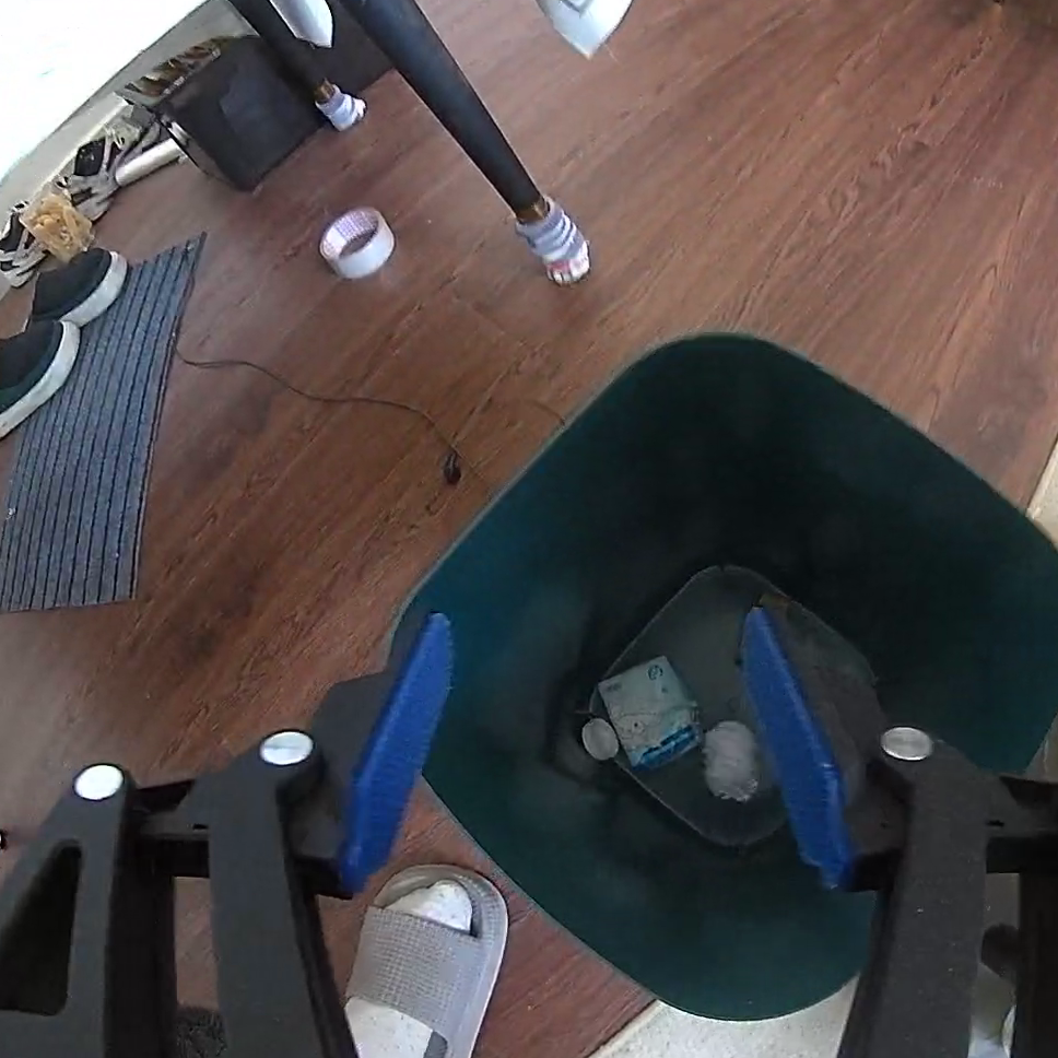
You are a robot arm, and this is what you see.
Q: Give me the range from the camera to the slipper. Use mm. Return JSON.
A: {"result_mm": 347}
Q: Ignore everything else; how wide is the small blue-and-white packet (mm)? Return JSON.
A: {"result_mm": 59}
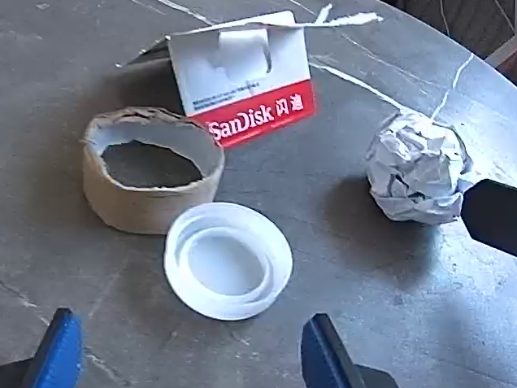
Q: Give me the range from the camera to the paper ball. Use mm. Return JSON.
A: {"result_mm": 174}
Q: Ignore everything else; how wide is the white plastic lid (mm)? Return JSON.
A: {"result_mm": 41}
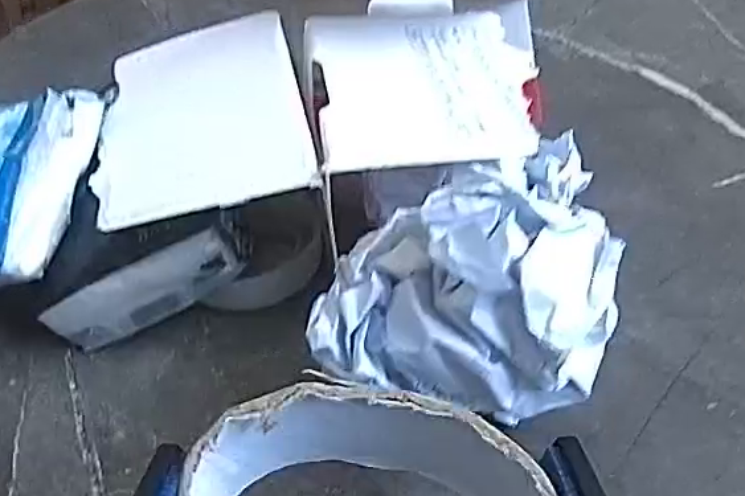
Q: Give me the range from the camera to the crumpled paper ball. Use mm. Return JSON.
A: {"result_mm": 137}
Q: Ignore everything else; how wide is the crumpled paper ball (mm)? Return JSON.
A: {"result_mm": 61}
